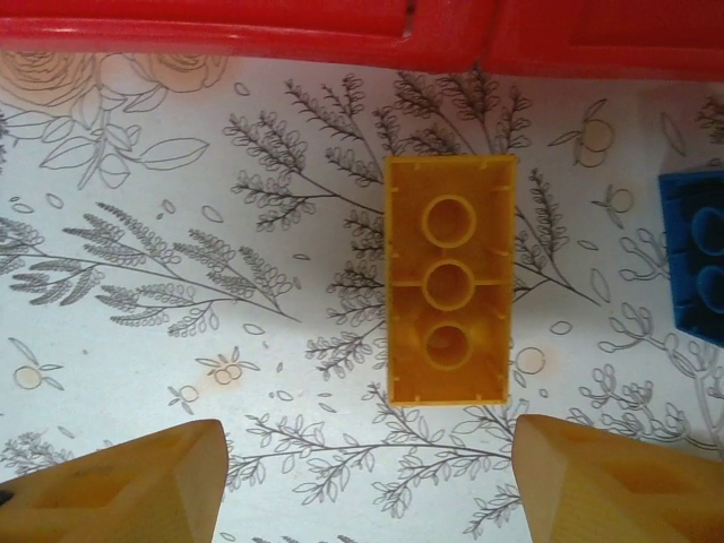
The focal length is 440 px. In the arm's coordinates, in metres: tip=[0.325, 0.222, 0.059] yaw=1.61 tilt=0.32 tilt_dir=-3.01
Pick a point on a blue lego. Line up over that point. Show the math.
Blue lego: pixel (692, 197)
Going straight down, the gripper lands at: (373, 367)
Error right in the image ≈ 0.089 m
Error up in the image ≈ 0.051 m
Image right, in the arm's axes = (cos(yaw), sin(yaw)) = (cos(1.61), sin(1.61)) = (-0.039, 0.999)
Image up, in the arm's axes = (-sin(yaw), cos(yaw)) = (-0.999, -0.039)
Move = error right × image right + error up × image up = 0.089 × (-0.039, 0.999) + 0.051 × (-0.999, -0.039) = (-0.054, 0.087) m
Target = tip + move = (0.325, 0.222) + (-0.054, 0.087) = (0.271, 0.309) m
Length of the move = √((-0.054)² + 0.087²) = 0.102 m
Lined up to begin with (within 0.02 m)? 0.102 ≥ 0.02, so no
